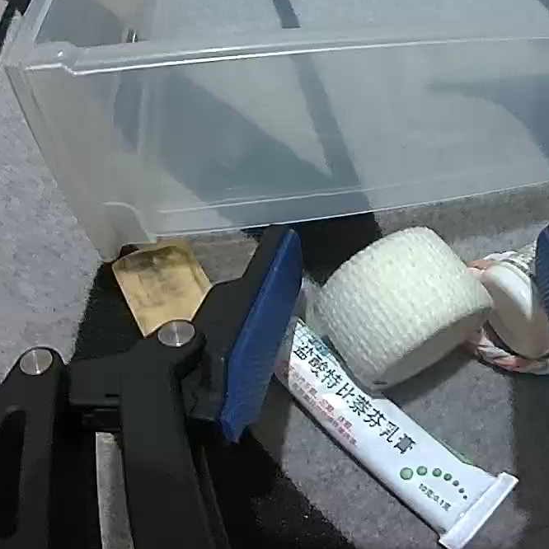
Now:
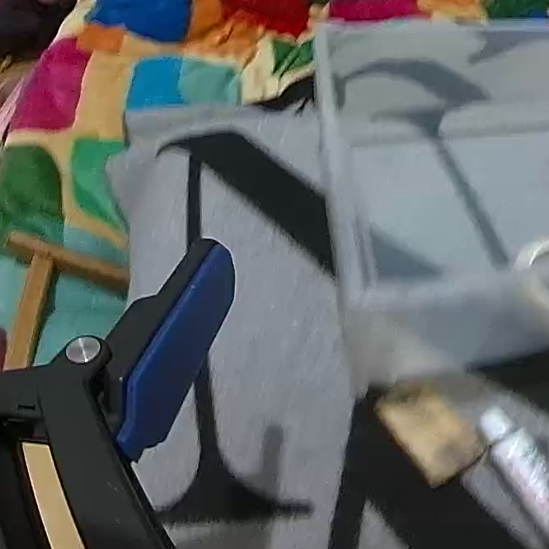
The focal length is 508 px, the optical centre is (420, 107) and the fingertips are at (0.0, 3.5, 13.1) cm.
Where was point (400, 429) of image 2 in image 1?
[138, 301]
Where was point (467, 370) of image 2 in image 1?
[246, 232]
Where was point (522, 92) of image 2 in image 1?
out of view
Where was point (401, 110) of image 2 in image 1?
out of view
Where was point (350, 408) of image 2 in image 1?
[93, 274]
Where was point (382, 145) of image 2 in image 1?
out of view
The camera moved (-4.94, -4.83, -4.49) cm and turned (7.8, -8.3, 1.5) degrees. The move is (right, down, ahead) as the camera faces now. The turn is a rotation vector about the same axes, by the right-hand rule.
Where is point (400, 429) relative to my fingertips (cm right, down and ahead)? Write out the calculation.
Same point in image 1: (138, 301)
Lens distortion: too large to triangulate
Depth by eye ≈ 15.5 cm
Right of the camera ≈ -0.7 cm
Down from the camera ≈ 11.5 cm
Offset = (right, down, depth) - fingertips = (-0.7, 11.5, 15.5) - (0.0, 3.5, 13.1) = (-0.7, 8.0, 2.4) cm
Between the fingers? no
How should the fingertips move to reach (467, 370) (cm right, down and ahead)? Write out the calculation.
Same point in image 1: (246, 232)
Lens distortion: too large to triangulate
Depth by eye ≈ 18.7 cm
Right of the camera ≈ 1.9 cm
Down from the camera ≈ 10.7 cm
Offset = (right, down, depth) - fingertips = (1.9, 10.7, 18.7) - (0.0, 3.5, 13.1) = (1.9, 7.2, 5.6) cm
Between the fingers? no
